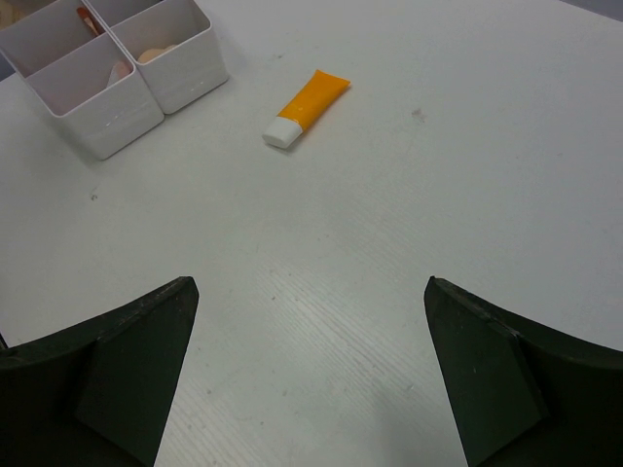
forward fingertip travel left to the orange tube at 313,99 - 29.5 cm
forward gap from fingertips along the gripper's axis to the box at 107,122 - 26.4 cm
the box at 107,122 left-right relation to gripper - Left
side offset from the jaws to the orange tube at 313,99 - 0.4 cm right
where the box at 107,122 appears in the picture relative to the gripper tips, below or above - Above
